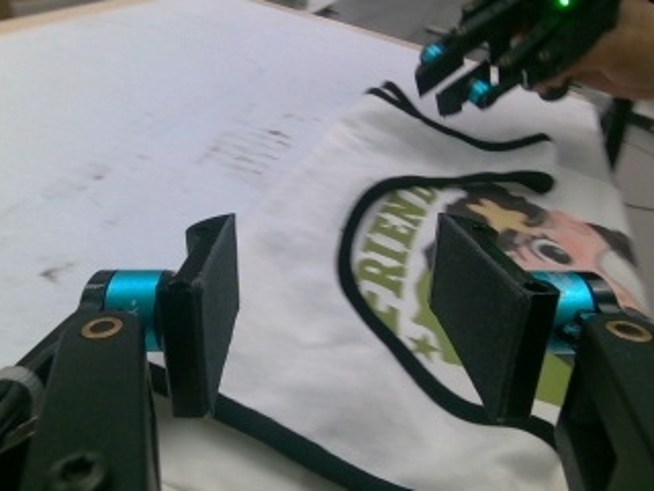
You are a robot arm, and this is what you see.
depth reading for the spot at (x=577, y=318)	83 mm.
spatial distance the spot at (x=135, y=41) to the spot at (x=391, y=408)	408 mm.
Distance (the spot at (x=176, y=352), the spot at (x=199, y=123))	264 mm.
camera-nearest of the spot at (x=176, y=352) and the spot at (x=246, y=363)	The spot at (x=176, y=352).
